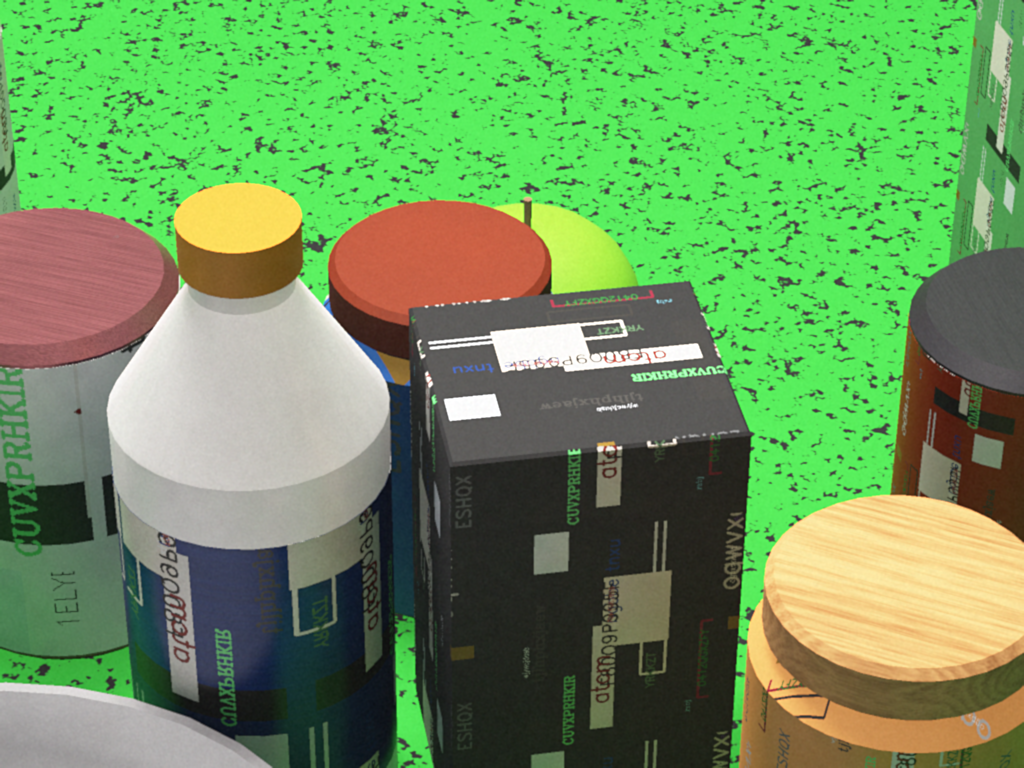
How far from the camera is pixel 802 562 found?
0.664 metres

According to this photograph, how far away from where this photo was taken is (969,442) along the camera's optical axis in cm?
77.8

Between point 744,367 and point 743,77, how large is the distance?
18.4cm

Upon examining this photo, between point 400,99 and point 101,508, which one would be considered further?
point 400,99

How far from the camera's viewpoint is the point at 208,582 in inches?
28.94

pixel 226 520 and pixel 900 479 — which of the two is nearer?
pixel 226 520

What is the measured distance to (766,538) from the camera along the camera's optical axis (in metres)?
0.902

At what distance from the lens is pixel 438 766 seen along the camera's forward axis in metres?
0.808

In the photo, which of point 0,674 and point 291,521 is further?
point 0,674

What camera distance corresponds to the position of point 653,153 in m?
1.077

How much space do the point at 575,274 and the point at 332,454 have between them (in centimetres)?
19.9

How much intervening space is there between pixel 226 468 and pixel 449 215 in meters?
0.154

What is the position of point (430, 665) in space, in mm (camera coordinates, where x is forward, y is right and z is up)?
(802, -22, -75)

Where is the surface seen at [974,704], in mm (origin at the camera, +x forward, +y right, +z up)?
(643, 99, -68)

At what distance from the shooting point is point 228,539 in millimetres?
726

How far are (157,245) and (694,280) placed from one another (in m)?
0.241

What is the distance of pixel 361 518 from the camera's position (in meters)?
0.740
